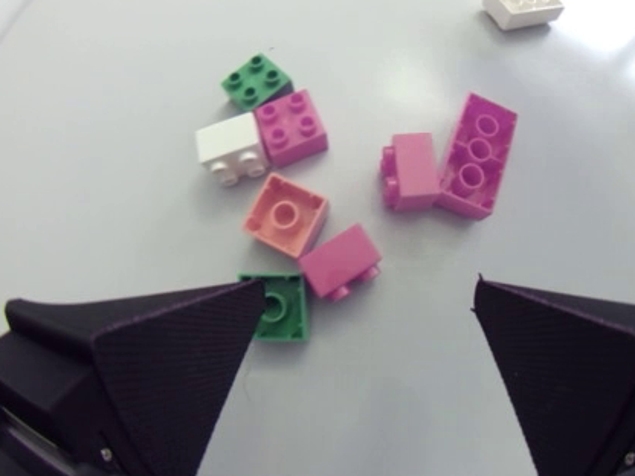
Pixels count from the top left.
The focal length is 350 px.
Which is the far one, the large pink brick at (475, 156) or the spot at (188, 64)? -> Farther: the spot at (188, 64)
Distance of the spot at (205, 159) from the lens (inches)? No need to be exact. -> 6 inches from the camera.
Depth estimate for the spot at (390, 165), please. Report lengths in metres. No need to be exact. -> 0.16 metres.
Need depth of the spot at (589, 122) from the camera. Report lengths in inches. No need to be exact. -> 7 inches or so.
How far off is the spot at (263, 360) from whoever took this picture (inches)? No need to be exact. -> 7 inches from the camera.
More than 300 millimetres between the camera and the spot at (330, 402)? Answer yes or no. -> No.
